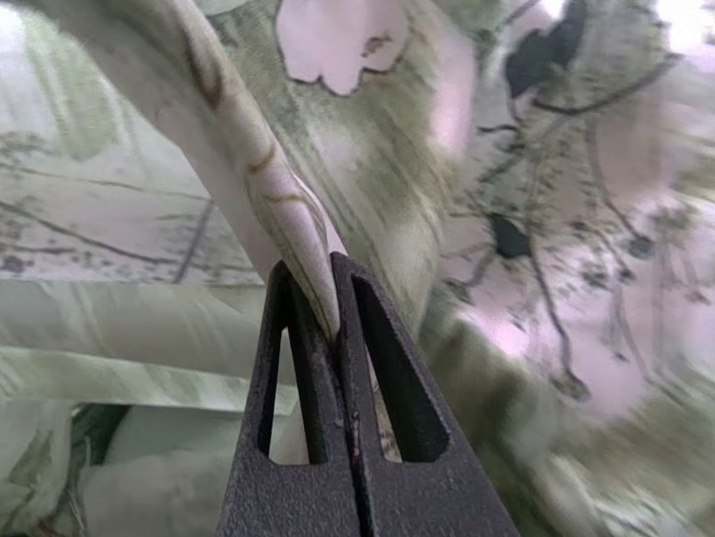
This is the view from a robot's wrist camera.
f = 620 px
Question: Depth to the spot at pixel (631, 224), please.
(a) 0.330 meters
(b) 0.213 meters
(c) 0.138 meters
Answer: b

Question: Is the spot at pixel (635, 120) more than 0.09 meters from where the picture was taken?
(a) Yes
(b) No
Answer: a

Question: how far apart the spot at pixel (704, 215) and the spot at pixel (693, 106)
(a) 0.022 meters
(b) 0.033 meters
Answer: b

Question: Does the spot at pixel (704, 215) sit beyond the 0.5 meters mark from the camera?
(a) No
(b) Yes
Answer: a

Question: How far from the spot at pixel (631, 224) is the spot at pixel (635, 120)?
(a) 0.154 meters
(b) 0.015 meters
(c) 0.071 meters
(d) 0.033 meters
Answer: d

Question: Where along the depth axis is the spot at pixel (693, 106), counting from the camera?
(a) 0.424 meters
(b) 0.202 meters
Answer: b

